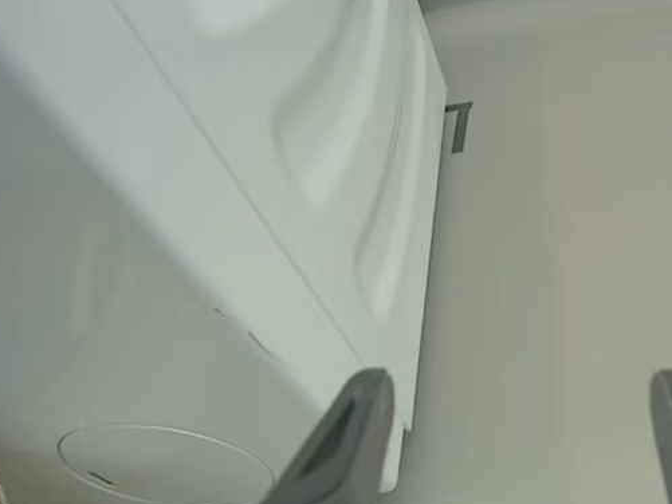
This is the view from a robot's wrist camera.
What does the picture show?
A gripper's grey fingertips are near a large white appliance-like cabinet with molded side panels and a round cover outline on its front, beside a plain pale surface with a small dark mark.

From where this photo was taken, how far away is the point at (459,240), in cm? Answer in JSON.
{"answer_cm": 54.7}

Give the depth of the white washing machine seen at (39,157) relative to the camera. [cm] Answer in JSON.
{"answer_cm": 22.3}

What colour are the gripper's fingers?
Dark grey.

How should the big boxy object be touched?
Gently, to avoid scratching it.

